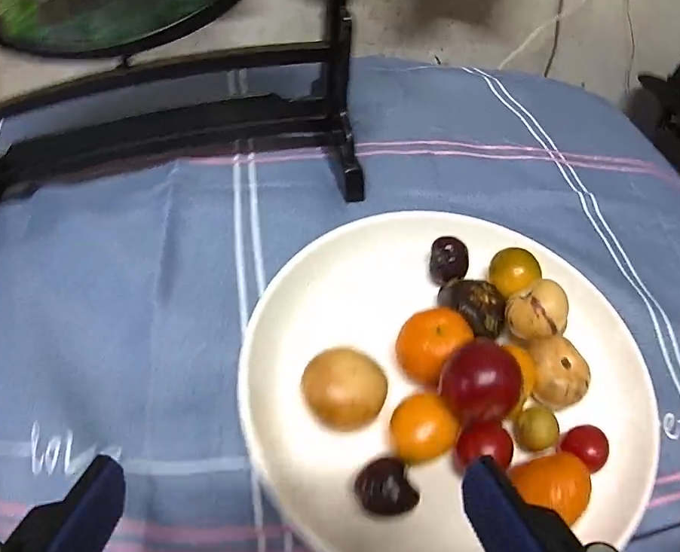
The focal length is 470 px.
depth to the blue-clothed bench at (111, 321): 27.6 cm
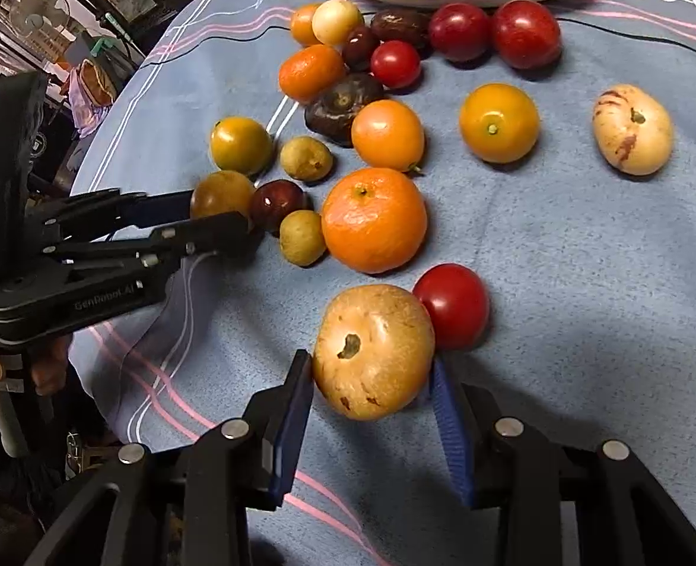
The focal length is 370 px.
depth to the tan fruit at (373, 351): 10.6 cm
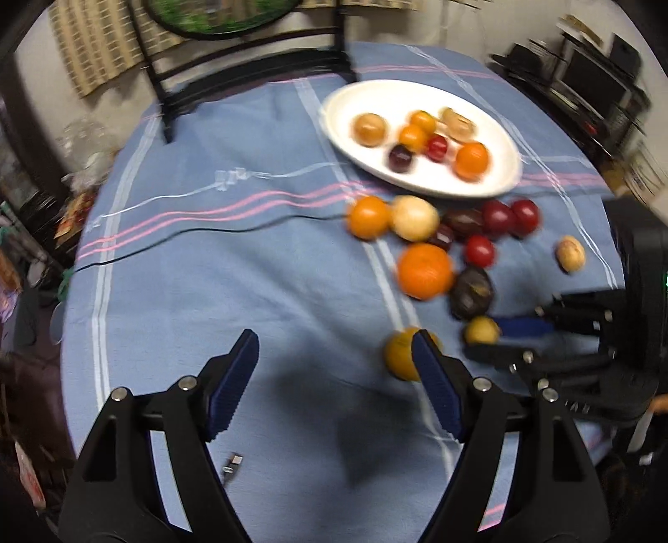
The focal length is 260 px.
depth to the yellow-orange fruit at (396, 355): 15.9 cm
